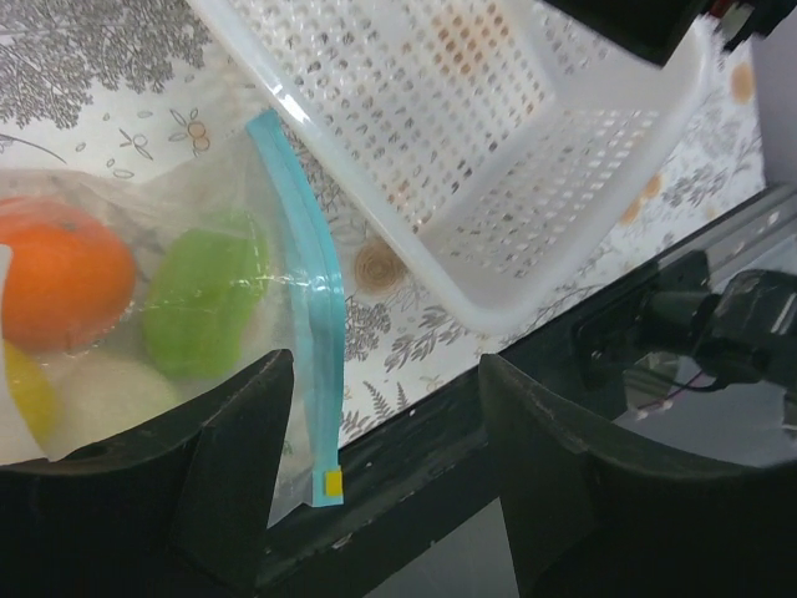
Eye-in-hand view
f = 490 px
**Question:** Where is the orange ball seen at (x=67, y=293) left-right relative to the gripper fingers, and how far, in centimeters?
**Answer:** 13.9 centimeters to the left

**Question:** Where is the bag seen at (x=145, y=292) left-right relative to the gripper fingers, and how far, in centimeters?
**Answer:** 13.1 centimeters to the left

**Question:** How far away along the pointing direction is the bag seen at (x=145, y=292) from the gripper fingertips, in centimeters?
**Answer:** approximately 9.0 centimeters

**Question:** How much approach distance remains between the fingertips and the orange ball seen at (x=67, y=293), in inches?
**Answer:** approximately 2.2 inches

